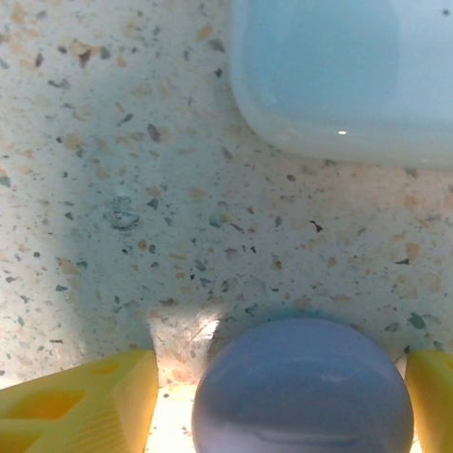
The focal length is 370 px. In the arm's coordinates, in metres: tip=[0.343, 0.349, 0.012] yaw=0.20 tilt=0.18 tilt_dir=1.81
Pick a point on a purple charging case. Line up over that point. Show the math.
Purple charging case: at (303, 407)
Where the gripper would land: (281, 367)
Error right in the picture ≈ 0.004 m
Error up in the picture ≈ 0.005 m, ignoring height (the point only appears below the landing spot because of the viewpoint)
Picture right, in the arm's axes = (cos(yaw), sin(yaw)) = (cos(0.20), sin(0.20)) = (0.980, 0.199)
Picture up, in the arm's axes = (-sin(yaw), cos(yaw)) = (-0.199, 0.980)
Move = error right × picture right + error up × picture up = 0.004 × (0.980, 0.199) + 0.005 × (-0.199, 0.980) = (0.003, 0.006) m
Target = tip + move = (0.343, 0.349) + (0.003, 0.006) = (0.346, 0.355) m
Length of the move = √(0.003² + 0.006²) = 0.007 m
Already lined up (within 0.02 m)? 0.007 < 0.02, so yes
